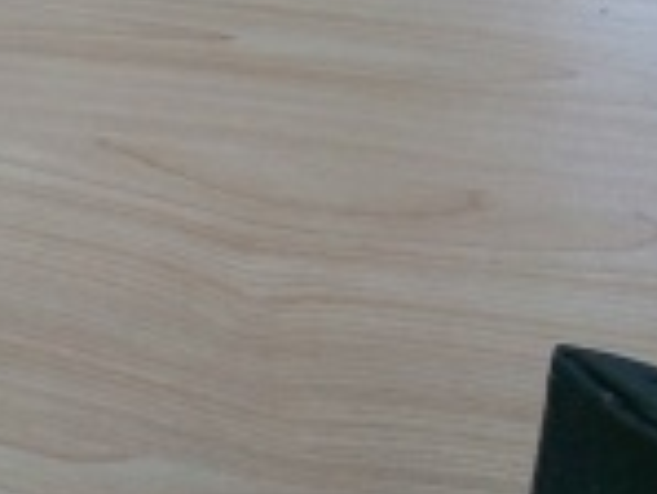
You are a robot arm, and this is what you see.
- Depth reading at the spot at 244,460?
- 18.5 cm
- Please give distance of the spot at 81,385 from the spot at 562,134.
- 14.9 cm
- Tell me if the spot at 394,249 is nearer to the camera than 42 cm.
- yes
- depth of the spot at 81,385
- 19.3 cm
